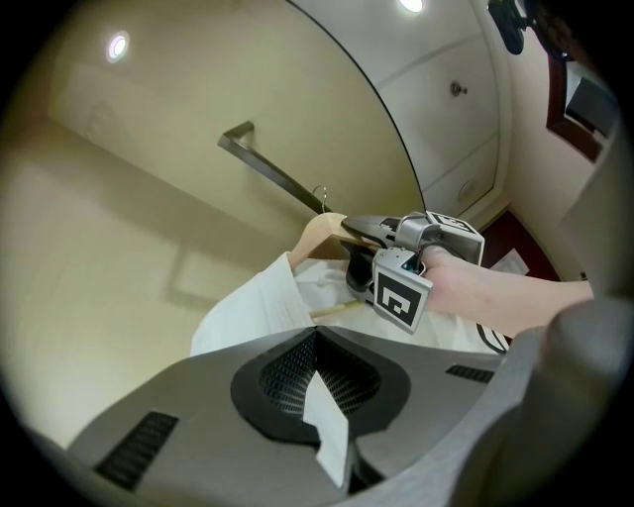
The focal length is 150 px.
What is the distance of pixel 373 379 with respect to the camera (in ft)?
0.169

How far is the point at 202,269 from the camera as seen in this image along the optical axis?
344 millimetres

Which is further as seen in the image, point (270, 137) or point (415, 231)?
point (270, 137)

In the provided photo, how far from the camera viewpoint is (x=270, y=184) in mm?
470

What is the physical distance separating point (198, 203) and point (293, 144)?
36.9 cm

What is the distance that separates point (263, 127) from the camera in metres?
0.327

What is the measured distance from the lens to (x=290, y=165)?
43.7cm

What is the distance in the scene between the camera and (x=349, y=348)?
72 millimetres

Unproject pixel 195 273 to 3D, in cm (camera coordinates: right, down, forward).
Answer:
(-30.8, 5.9, 32.2)

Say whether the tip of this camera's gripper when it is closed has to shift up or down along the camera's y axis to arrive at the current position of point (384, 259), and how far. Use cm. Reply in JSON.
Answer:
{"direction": "up", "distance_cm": 4.5}

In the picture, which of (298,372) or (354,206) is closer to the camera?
(298,372)

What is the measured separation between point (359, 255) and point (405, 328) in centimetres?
11.8

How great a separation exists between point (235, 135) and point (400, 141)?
54.9 cm

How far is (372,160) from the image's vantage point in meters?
0.483

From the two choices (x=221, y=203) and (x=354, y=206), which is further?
(x=354, y=206)

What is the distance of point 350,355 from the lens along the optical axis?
0.068 meters

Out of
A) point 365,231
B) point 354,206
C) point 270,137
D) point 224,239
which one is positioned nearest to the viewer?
point 365,231

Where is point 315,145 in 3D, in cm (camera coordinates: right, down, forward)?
(-0.1, -32.5, 40.3)

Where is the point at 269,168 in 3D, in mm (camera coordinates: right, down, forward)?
(-70, -125, 205)

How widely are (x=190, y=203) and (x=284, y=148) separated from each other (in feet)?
1.166

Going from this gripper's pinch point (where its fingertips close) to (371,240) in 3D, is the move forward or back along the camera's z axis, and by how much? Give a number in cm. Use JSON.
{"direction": "forward", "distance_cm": 8.2}

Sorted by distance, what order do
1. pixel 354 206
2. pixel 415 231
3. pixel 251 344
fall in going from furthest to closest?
pixel 354 206 → pixel 415 231 → pixel 251 344

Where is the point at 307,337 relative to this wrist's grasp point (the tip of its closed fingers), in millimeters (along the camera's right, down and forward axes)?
(-13, 3, -20)

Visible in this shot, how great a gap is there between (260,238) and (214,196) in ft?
0.773

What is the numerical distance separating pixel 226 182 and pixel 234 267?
0.899 ft

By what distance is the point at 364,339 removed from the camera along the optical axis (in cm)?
8.2

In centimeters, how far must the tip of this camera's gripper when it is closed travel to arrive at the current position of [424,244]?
12.4
